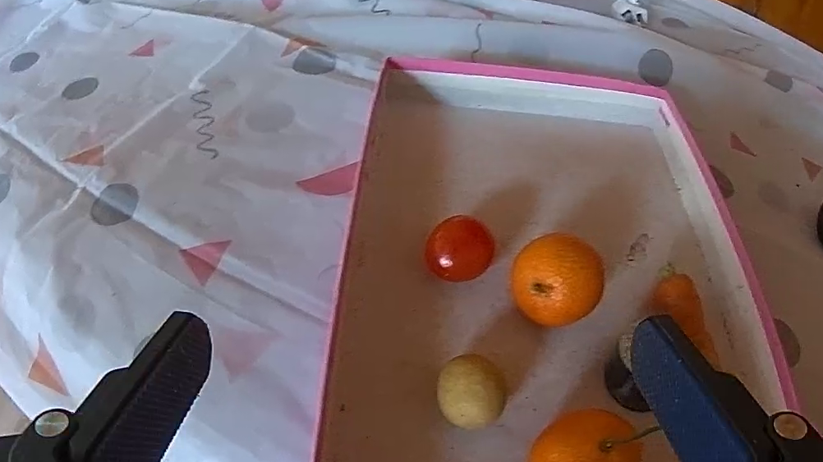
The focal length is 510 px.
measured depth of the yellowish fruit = 165 millimeters
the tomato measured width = 29 millimeters
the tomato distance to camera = 211 millimeters
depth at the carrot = 199 millimeters
